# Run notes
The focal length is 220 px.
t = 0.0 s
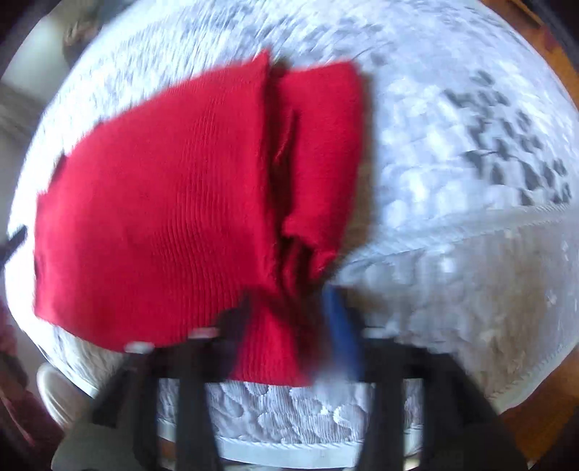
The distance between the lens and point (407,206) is 12.5 cm.
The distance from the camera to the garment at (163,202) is 14.9 cm.
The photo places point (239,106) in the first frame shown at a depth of 15.4 cm.
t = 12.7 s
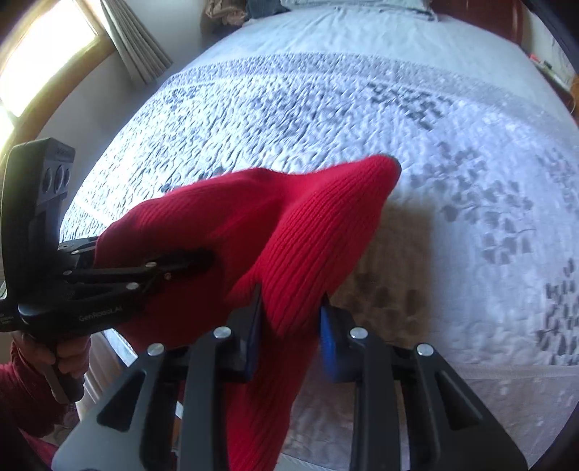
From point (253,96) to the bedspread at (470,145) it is 44.2 cm.
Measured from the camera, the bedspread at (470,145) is 24.5 cm away.
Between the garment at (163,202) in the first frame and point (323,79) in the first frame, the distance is 15.4 cm.
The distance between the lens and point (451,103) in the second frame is 28.9 cm.
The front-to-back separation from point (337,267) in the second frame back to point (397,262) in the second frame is 9.5 cm.
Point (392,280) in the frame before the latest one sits 12.2 cm from the camera.
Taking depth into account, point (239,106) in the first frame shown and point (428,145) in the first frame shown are 14.7 cm apart.
